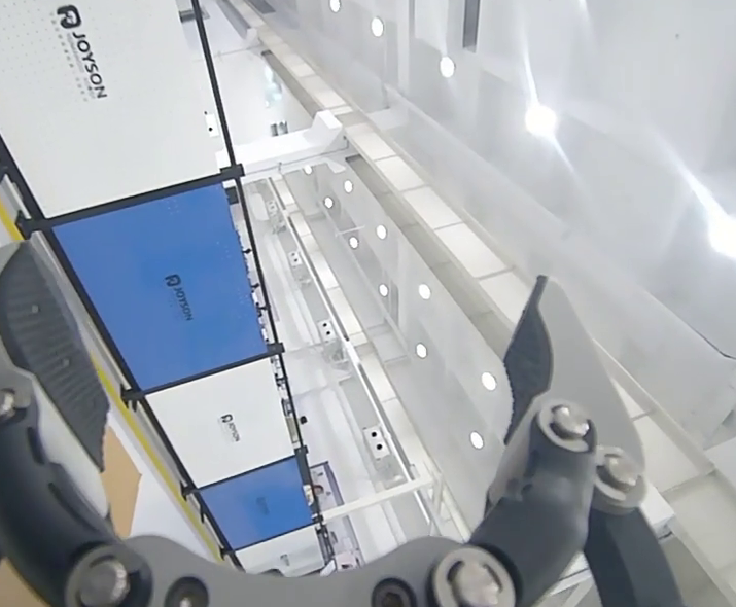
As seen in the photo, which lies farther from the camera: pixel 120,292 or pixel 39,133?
pixel 120,292

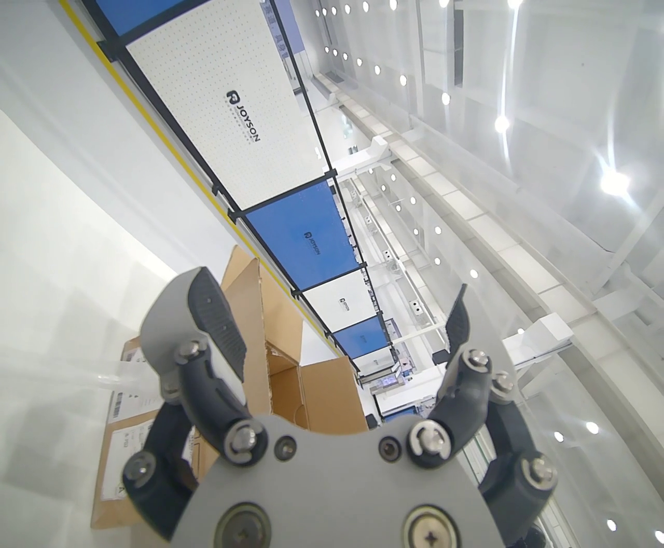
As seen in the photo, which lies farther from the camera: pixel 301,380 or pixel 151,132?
pixel 151,132

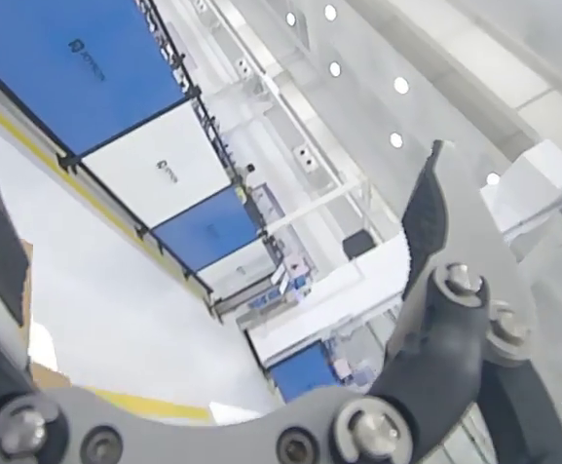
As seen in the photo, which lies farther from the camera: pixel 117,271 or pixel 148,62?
pixel 117,271

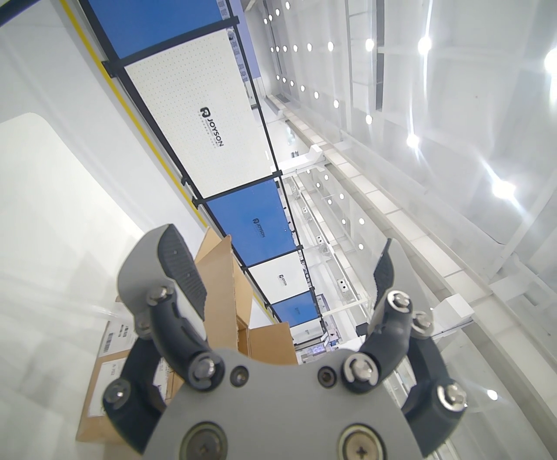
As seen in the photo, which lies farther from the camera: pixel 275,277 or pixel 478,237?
pixel 478,237

